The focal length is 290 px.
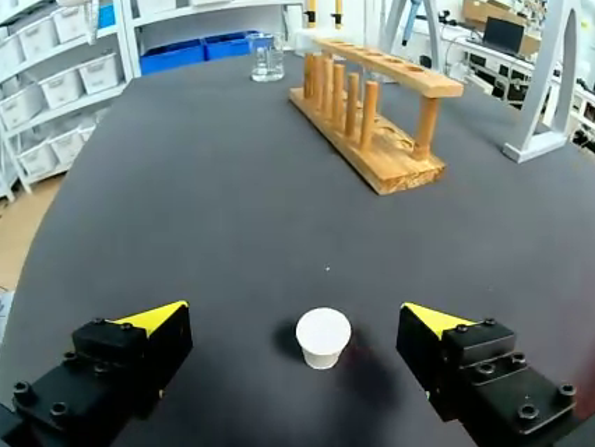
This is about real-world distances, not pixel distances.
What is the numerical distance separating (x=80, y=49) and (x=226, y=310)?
251.1 centimetres

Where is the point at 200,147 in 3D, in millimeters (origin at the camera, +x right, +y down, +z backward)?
(-102, -79, -290)

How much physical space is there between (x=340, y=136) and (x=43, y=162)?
7.521 feet

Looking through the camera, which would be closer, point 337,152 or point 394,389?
point 394,389

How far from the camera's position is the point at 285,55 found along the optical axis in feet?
2.20

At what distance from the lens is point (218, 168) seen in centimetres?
25.7

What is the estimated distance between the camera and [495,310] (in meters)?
0.14

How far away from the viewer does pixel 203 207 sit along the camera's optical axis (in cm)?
21.6

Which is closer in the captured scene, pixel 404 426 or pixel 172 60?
pixel 404 426

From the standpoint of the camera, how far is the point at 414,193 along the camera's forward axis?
0.22m

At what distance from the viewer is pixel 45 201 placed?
1.51 metres

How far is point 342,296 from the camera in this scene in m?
0.15

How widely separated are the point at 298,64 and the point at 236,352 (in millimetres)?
597

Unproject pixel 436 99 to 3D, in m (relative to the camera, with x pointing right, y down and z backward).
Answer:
(0.104, -0.091, -0.188)

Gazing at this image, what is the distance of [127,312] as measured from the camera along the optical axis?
0.15 metres

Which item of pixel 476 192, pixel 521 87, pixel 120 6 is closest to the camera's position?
pixel 476 192

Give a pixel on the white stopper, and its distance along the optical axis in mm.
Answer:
(321, 335), 112 mm

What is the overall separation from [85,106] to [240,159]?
2.22m
